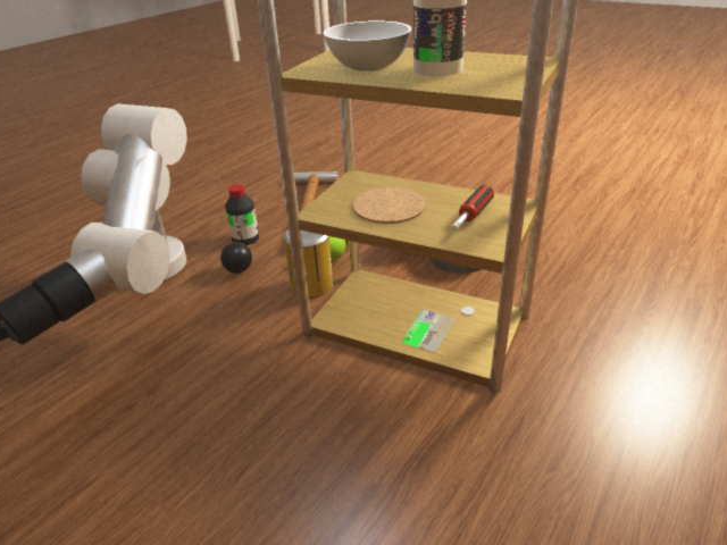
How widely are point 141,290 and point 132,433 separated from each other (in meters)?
0.21

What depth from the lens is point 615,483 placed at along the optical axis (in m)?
0.65

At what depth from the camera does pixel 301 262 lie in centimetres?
80.5

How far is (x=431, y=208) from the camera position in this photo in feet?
2.56

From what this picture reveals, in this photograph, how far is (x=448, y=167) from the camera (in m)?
1.38

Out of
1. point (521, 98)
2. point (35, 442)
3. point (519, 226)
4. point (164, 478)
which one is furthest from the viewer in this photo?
point (35, 442)

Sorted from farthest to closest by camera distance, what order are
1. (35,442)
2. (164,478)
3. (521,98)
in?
(35,442)
(164,478)
(521,98)

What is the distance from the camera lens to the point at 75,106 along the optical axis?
1916 mm

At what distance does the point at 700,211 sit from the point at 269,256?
0.86 m

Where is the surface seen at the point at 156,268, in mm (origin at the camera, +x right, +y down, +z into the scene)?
(-317, -6, 867)

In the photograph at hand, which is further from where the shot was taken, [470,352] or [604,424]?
[470,352]

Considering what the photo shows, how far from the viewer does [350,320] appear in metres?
0.88

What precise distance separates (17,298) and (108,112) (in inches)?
14.48

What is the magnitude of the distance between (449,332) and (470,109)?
0.37m

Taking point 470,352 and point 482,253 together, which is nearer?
point 482,253

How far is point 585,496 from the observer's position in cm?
63.8

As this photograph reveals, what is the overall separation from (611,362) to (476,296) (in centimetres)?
23.2

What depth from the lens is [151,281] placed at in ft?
2.83

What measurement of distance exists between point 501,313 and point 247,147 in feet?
3.46

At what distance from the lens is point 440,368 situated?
801 millimetres

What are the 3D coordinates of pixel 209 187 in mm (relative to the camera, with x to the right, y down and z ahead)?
(-364, -200, 1341)

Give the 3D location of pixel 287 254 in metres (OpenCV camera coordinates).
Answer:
(-0.124, -0.029, 0.931)

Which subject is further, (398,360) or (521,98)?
(398,360)
